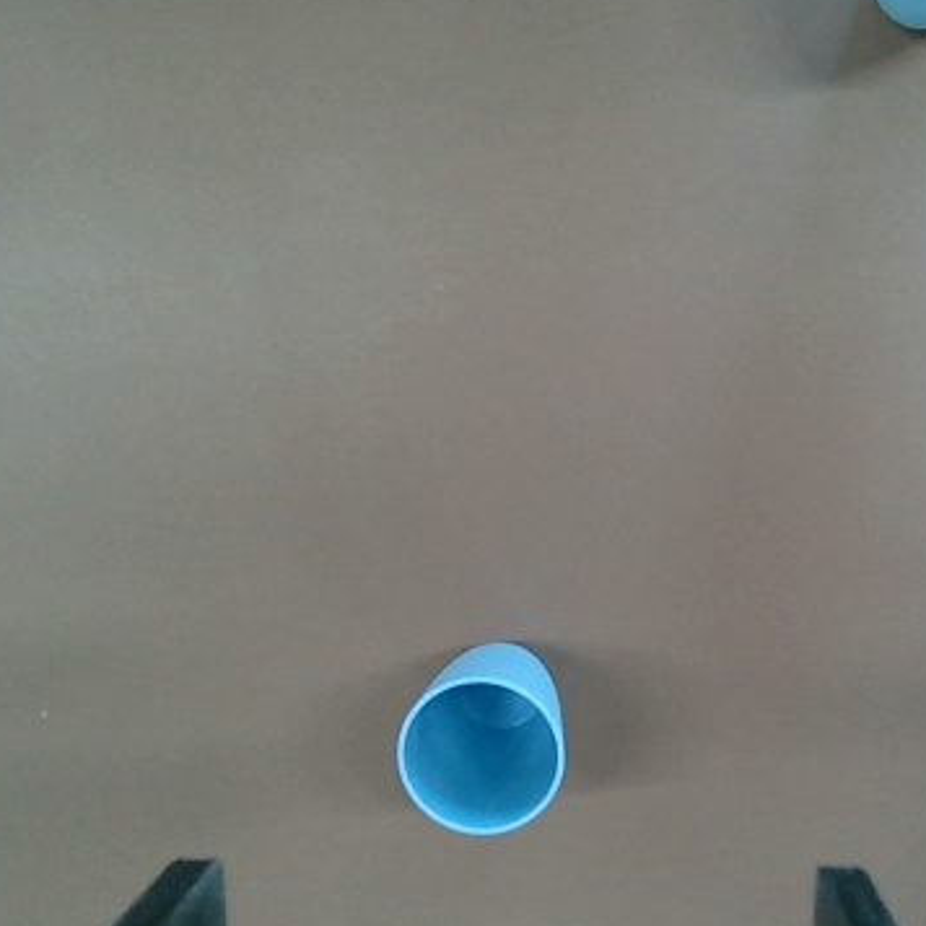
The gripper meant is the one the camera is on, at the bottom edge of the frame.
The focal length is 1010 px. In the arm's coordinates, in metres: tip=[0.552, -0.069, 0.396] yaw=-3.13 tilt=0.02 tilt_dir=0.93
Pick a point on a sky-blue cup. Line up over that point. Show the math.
Sky-blue cup: pixel (481, 740)
Going straight down, the gripper lands at: (577, 538)
Offset right in the image ≈ -0.054 m
Offset up in the image ≈ -0.109 m
Image right, in the arm's axes = (cos(yaw), sin(yaw)) = (cos(-3.13), sin(-3.13)) = (-1.000, -0.012)
Image up, in the arm's axes = (-sin(yaw), cos(yaw)) = (0.012, -1.000)
Move = offset right × image right + offset up × image up = -0.054 × (-1.000, -0.012) + (-0.109) × (0.012, -1.000) = (0.053, 0.110) m
Target = tip + move = (0.552, -0.069) + (0.053, 0.110) = (0.605, 0.041) m
Distance to move = √(0.053² + 0.110²) = 0.122 m
Lined up already (within 0.02 m)? 0.122 ≥ 0.02, so no
